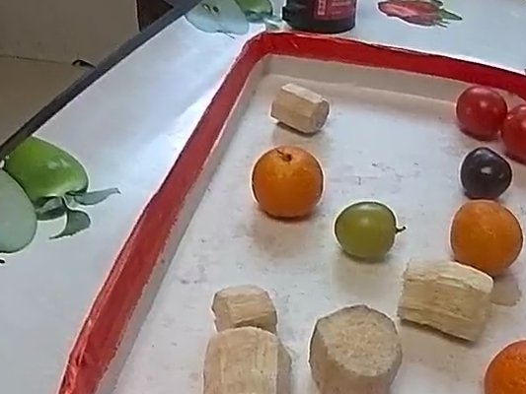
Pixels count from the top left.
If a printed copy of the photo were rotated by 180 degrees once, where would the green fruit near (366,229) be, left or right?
Left
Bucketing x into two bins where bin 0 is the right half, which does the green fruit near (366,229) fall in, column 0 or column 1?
Column 0
